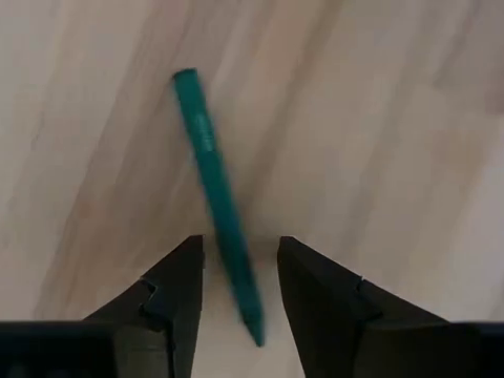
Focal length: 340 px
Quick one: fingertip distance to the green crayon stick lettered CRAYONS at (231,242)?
0.005 m.
